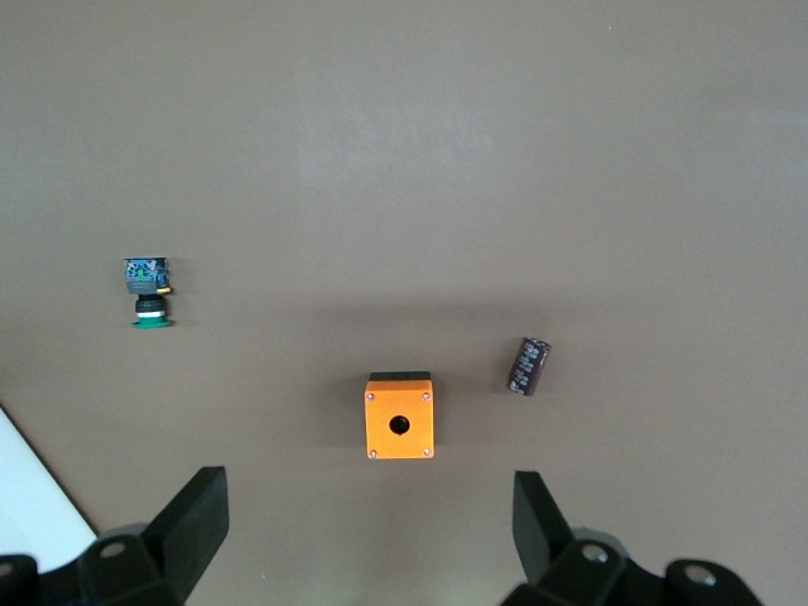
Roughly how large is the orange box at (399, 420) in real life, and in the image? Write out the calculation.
Physical size: about 9.3 cm
Edge pixels: (399, 373), (399, 457)
Size in the image = 457 - 373 = 84 px
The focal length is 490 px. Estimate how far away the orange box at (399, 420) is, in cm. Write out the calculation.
Depth = focal length * physical size / size in the image = 490 * 9.3 / 84 = 54.2 cm
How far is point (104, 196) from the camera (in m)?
0.54
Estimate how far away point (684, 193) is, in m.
0.53
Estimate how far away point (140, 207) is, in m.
0.54
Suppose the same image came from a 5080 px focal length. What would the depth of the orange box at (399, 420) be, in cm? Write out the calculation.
Depth = focal length * physical size / size in the image = 5080 * 9.3 / 84 = 562.4 cm
